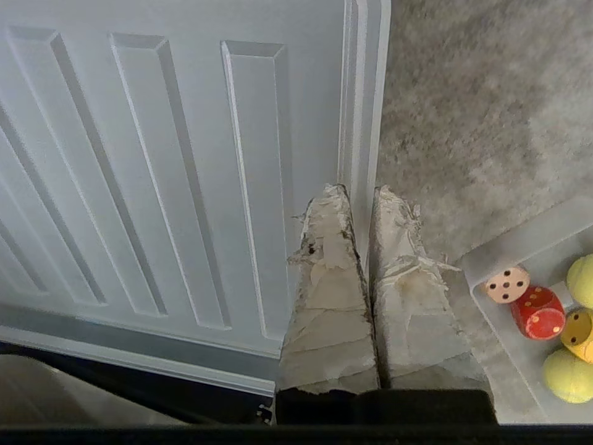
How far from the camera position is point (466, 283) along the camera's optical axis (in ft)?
1.626

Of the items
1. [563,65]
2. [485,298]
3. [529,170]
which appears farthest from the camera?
[485,298]

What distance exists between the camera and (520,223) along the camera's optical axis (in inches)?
17.96

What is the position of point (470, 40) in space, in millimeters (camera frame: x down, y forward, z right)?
(-186, 393, 178)

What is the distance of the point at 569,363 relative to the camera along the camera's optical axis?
1.545ft

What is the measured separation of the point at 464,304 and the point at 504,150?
0.201m

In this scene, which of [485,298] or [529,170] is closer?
[529,170]

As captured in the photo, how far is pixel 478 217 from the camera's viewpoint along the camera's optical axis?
0.458 metres

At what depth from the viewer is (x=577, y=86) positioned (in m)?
0.397

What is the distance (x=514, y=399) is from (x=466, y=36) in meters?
0.496

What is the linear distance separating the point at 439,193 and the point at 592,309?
0.222 meters

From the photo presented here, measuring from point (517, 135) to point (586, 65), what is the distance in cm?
9.3

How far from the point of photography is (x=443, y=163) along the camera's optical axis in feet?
1.442

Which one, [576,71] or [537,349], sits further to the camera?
[537,349]

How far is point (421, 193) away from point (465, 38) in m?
0.168

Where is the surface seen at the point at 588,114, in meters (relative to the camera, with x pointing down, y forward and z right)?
(-0.117, 0.405, 0.316)

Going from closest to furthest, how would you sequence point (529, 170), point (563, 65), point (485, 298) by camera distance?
point (563, 65)
point (529, 170)
point (485, 298)

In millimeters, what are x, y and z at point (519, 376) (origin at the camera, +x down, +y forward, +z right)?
(218, 536, 316)

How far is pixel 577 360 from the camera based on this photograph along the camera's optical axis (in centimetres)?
46.9

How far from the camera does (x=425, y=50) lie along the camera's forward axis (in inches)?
15.77

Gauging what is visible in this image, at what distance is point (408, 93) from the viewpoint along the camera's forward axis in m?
0.417

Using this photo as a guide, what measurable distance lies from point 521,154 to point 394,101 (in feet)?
0.514

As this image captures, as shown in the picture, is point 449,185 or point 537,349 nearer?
point 449,185
